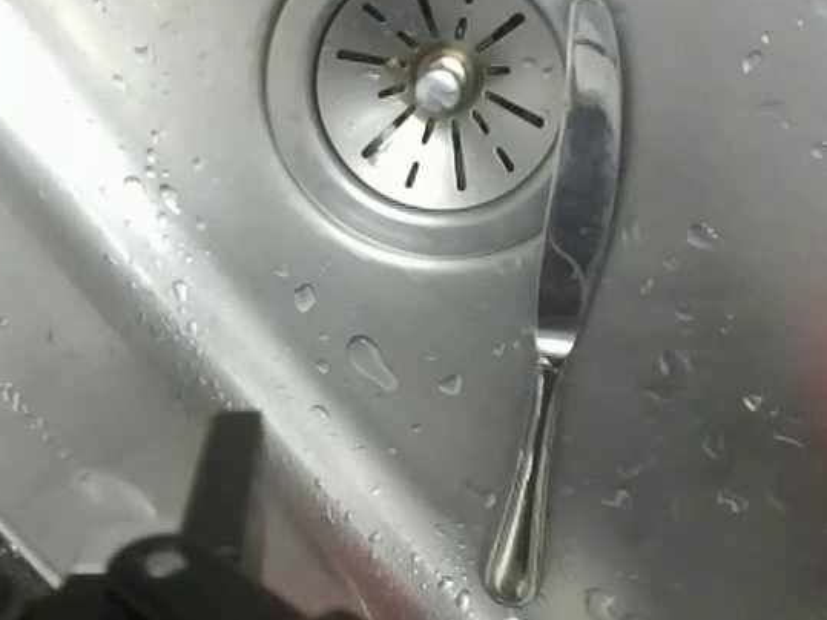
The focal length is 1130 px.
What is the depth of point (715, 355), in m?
0.372
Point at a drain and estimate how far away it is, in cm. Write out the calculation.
Location: (411, 57)
Endpoints: (269, 58), (559, 101)
Size in the image = √((559 − 269)² + (101 − 58)²) = 293 px
Physical size ≈ 9.5 cm
Distance = focal length × physical size / size in the image = 1130 × 9.5 / 293 = 36.6 cm
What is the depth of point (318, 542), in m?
0.411
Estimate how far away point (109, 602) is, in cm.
11.2
